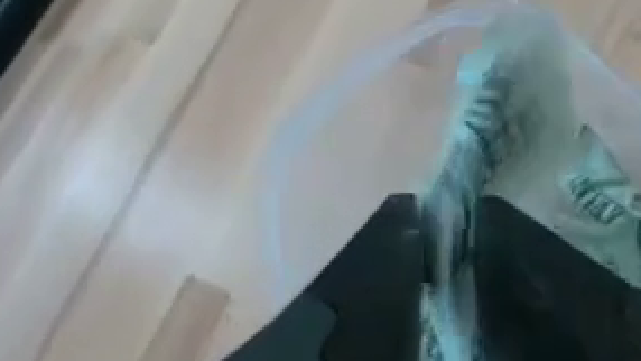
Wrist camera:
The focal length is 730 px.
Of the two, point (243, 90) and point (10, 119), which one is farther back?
Point (10, 119).

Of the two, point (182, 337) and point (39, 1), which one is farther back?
Point (39, 1).

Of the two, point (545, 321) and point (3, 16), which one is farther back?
Point (3, 16).

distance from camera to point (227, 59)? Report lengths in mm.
298 millimetres.

